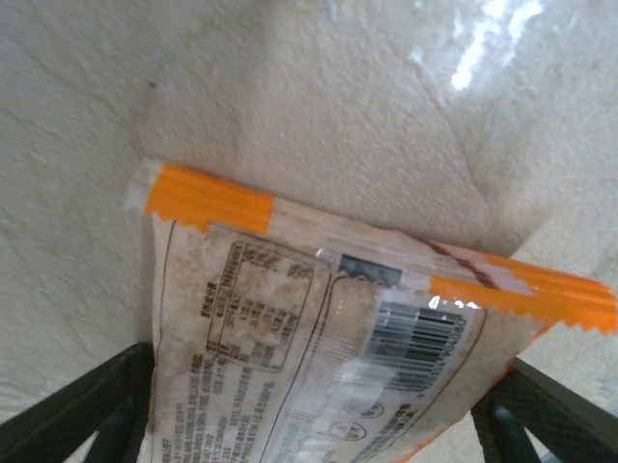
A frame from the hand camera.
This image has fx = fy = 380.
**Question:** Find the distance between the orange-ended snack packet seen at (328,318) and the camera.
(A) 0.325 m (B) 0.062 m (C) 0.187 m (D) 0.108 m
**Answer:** B

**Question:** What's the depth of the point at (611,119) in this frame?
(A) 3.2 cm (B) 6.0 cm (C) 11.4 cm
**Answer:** B

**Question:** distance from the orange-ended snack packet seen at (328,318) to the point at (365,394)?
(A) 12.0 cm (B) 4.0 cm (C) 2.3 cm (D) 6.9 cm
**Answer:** C

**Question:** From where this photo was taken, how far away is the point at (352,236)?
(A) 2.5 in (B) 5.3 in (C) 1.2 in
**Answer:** A

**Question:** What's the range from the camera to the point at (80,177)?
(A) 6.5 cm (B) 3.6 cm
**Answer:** A

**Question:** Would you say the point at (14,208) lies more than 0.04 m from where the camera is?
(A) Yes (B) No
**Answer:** A

